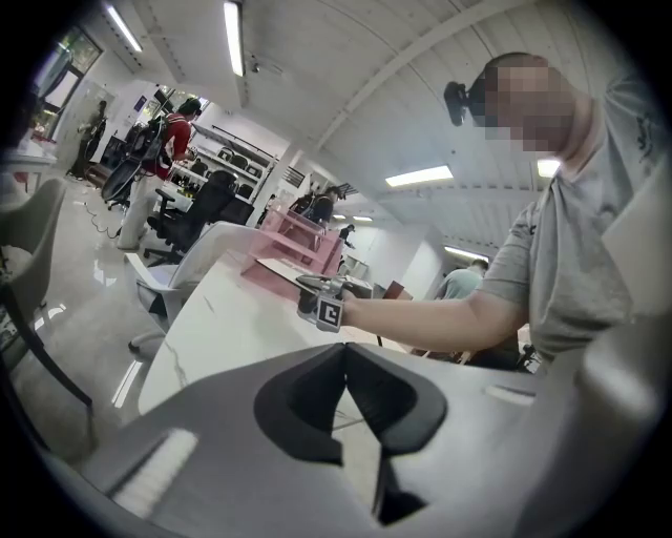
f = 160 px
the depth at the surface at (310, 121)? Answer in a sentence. The surface at (310, 121) sits about 2.28 m away.
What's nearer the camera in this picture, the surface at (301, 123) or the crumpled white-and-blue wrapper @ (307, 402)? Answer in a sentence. I can't spot any crumpled white-and-blue wrapper.
